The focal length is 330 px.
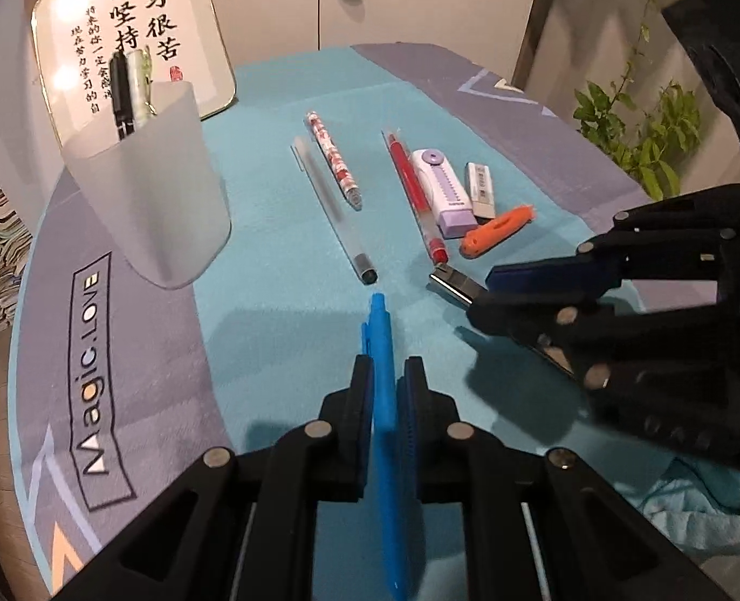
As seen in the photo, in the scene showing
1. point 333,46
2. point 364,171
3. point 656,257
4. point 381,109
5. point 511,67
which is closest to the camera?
point 656,257

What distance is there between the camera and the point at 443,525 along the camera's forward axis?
0.11 meters

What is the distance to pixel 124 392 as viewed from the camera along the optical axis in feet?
0.43

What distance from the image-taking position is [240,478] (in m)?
0.07

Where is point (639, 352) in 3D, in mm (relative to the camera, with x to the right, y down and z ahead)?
(74, 16, 69)

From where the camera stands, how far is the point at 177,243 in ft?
0.49

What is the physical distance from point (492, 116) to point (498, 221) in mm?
181

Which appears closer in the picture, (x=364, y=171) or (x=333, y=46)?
(x=364, y=171)

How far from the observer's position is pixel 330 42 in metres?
0.51

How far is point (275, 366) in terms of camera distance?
14.5cm

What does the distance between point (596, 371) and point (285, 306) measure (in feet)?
0.45

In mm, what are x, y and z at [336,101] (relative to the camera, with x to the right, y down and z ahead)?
(-36, -195, 281)

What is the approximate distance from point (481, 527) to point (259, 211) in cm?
20.3

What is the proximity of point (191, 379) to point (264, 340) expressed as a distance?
4.2cm

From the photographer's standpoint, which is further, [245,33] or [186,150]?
[245,33]

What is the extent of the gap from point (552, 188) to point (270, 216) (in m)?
0.21

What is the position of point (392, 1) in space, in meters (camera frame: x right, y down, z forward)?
(0.033, -0.597, 0.458)

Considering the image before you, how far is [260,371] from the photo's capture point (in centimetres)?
14.4

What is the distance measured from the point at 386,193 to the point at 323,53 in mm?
335

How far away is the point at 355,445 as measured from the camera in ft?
0.25

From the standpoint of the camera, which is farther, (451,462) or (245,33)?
(245,33)

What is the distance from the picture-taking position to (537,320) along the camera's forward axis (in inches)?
4.13

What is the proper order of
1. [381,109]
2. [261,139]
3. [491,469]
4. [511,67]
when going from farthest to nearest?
[511,67]
[381,109]
[261,139]
[491,469]
